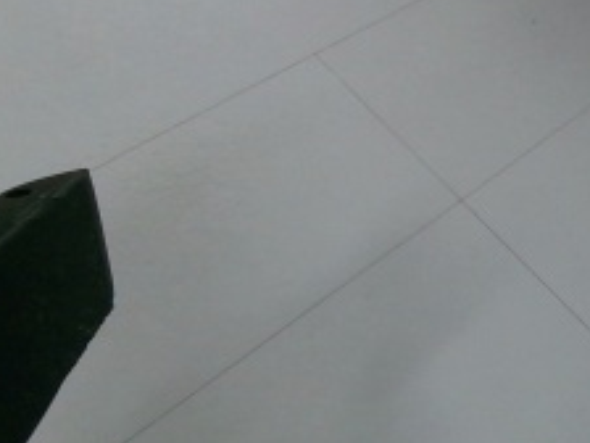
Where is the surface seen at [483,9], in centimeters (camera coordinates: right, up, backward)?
(9.0, 10.1, -26.8)

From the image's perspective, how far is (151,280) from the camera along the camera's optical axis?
7.90 inches

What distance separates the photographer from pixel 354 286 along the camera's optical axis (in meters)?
0.199

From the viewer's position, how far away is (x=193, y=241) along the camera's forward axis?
0.683 feet

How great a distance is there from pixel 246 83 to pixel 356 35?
5.6 centimetres

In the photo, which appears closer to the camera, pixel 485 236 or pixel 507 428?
pixel 507 428

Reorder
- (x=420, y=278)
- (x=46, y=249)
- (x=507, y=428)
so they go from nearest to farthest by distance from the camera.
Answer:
(x=46, y=249)
(x=507, y=428)
(x=420, y=278)

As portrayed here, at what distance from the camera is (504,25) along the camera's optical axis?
10.35 inches

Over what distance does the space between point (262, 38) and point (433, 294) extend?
137 mm

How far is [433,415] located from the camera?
17.6 cm

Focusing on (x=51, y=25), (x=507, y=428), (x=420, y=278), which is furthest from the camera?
(x=51, y=25)

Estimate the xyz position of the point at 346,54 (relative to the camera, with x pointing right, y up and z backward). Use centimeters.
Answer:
(2.3, 7.3, -25.3)

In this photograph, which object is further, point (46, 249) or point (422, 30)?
point (422, 30)

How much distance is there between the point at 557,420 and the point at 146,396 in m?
0.131

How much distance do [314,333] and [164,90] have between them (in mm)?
120

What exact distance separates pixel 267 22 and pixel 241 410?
0.558 ft

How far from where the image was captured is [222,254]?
0.674ft

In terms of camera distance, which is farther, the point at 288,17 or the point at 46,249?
the point at 288,17

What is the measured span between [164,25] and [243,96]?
0.176 ft

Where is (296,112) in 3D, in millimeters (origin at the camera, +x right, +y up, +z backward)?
(1, 45, -237)

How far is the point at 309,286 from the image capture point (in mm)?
199

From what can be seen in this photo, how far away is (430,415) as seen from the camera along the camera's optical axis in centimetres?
17.6

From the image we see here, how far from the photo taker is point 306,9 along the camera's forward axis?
0.875 ft
